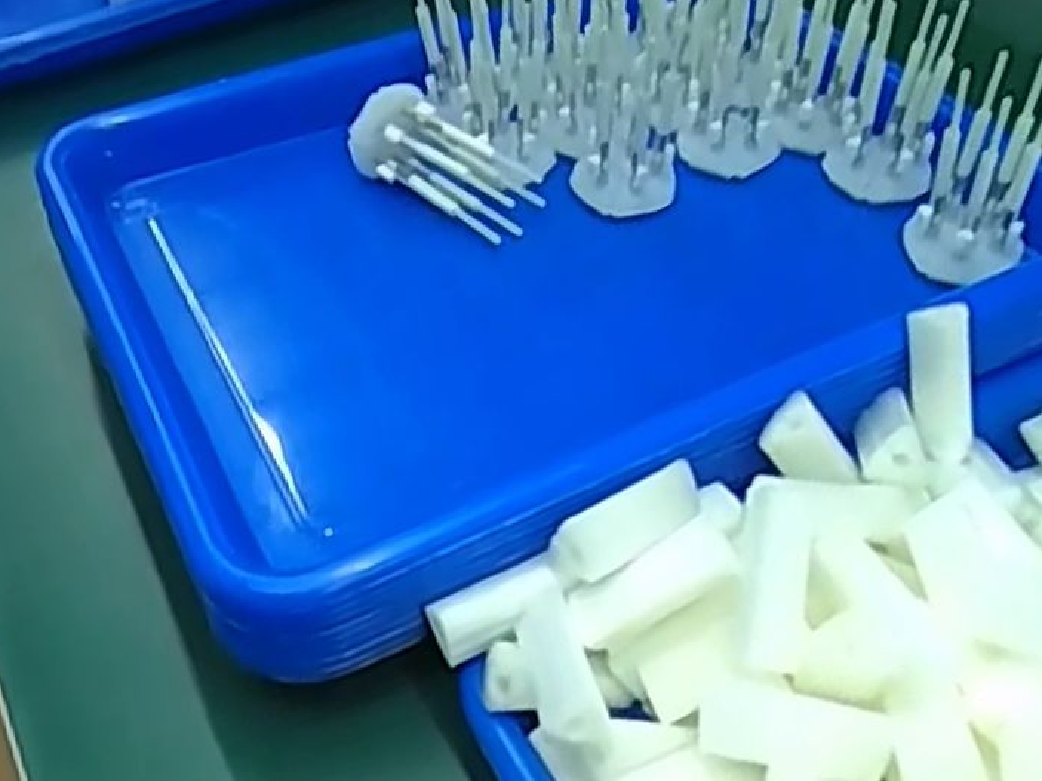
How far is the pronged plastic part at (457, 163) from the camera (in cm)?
45.9
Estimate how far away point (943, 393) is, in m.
0.363
